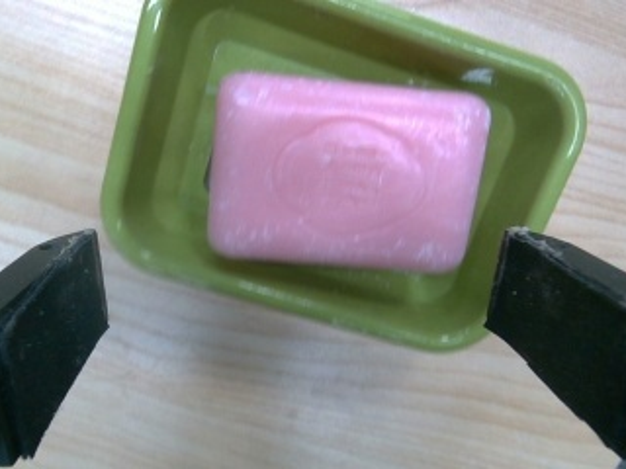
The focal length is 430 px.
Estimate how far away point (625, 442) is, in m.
0.065
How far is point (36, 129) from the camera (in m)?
0.150
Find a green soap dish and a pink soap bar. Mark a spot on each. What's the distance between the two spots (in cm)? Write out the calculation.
Green soap dish: at (353, 40), depth ≈ 12.3 cm
Pink soap bar: at (347, 161), depth ≈ 11.1 cm
Gap in the image plane ≈ 3.8 cm
Depth gap = 12.3 - 11.1 = 1.2 cm
Distance = √(gap in the image plane² + depth gap²) = √(3.8² + 1.2²) = 4.0 cm
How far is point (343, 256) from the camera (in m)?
0.119
